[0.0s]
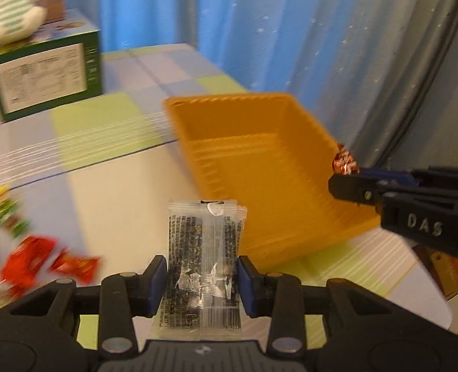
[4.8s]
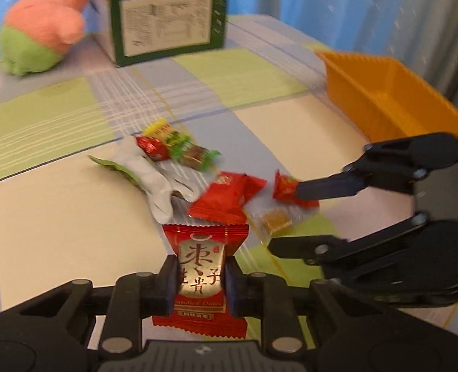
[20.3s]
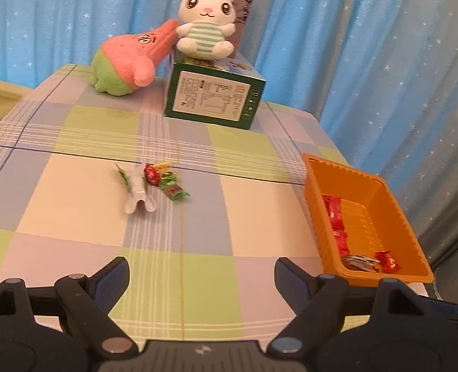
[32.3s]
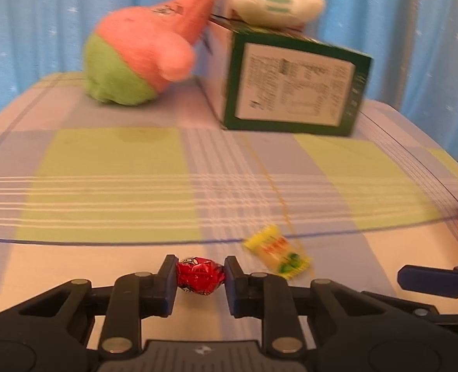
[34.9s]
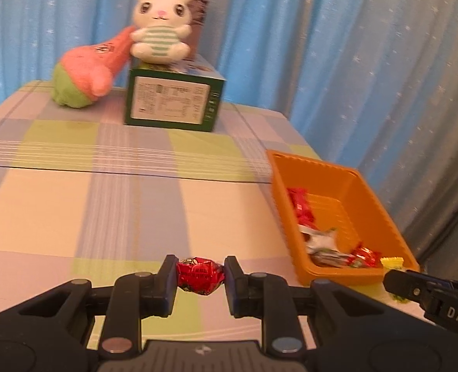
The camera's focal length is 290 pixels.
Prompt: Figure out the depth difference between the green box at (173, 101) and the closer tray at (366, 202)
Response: 8 centimeters

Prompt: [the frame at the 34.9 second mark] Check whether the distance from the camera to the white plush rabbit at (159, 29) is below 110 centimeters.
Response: Yes

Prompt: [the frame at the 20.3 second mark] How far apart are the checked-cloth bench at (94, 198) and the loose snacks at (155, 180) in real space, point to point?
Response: 10 centimeters

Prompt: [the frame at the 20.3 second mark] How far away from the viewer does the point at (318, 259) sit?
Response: 43 centimeters

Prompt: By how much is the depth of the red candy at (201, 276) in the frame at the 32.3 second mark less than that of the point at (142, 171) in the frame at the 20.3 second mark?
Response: 30 centimeters

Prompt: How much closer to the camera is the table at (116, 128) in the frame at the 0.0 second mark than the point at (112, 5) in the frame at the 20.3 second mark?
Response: 34 centimeters

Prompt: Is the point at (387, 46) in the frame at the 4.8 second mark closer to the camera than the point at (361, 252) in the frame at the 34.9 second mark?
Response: No

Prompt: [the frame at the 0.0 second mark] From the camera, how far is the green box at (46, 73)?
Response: 39 centimeters

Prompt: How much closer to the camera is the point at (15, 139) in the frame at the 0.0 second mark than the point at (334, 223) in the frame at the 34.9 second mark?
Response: 14 centimeters

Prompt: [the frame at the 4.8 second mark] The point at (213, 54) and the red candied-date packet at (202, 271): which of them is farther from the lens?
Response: The point at (213, 54)

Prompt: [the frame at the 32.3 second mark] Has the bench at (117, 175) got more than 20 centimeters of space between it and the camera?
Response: Yes

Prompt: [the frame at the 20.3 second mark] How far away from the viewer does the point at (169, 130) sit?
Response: 58 centimeters

